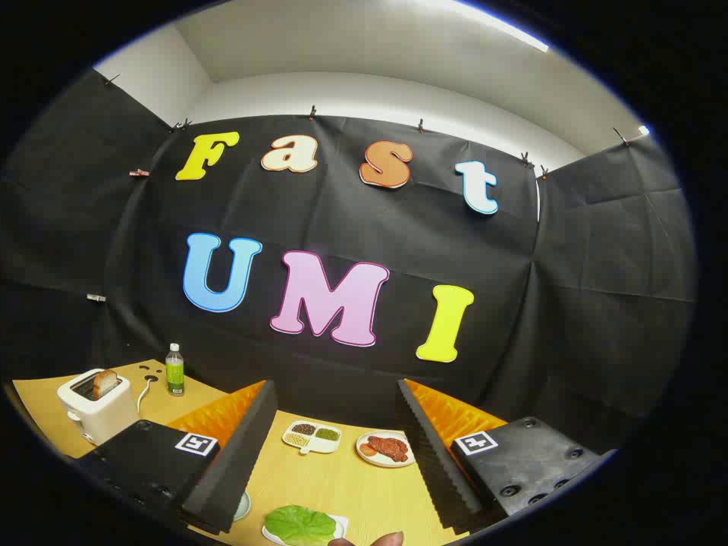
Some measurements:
Q1. depth of the surface at (325, 428)
(in cm)
A1. 58.8

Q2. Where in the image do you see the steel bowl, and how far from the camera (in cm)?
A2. not in view

Q3. How far does the surface at (520, 334) lie from the point of view of this shot in cm?
A3. 79.8

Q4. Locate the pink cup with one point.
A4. not in this picture

Q5. Which sits further from the lens, the green bottle or the surface at (162, 215)?
A5. surface at (162, 215)

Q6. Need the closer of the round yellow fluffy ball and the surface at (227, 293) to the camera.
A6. not in frame

